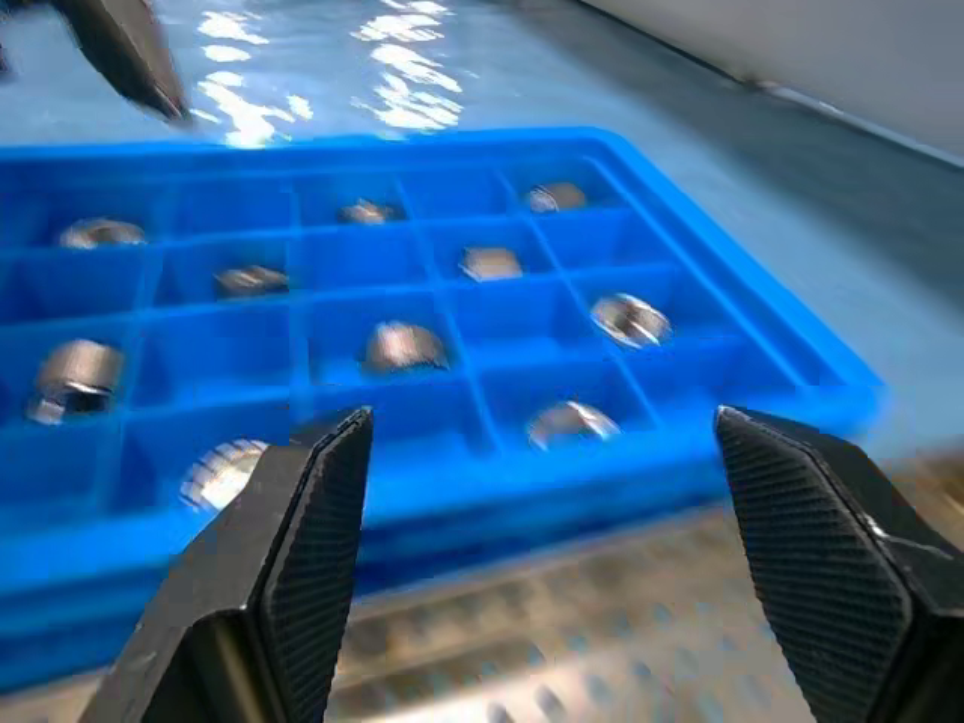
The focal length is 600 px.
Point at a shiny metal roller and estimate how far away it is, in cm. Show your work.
Pixel: (79, 377)
Edge pixels: (39, 374), (112, 394)
Size in the image = √((112 - 39)² + (394 - 374)²) = 76 px
True size ≈ 2.5 cm
Depth = focal length × true size / size in the image = 600 × 2.5 / 76 = 19.7 cm
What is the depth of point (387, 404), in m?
0.209
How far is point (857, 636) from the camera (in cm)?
6.6
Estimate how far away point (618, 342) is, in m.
0.247
